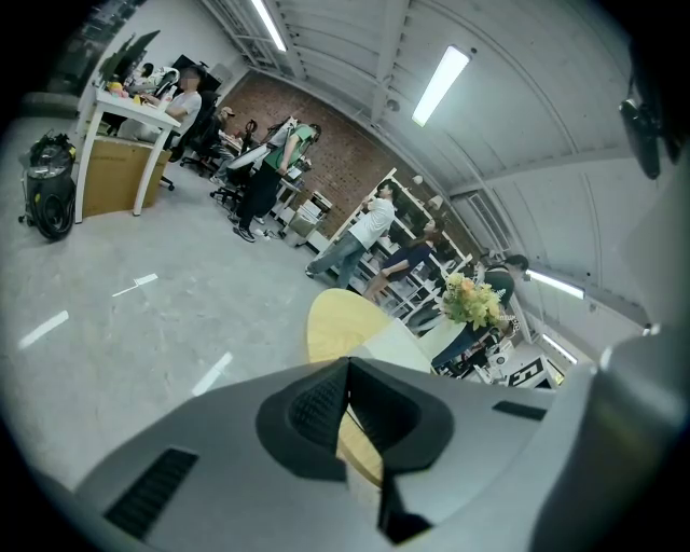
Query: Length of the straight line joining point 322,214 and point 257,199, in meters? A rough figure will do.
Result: roughly 1.20 meters
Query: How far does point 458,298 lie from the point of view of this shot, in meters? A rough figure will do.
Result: roughly 0.38 meters
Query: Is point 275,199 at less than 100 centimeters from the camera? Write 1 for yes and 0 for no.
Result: 0
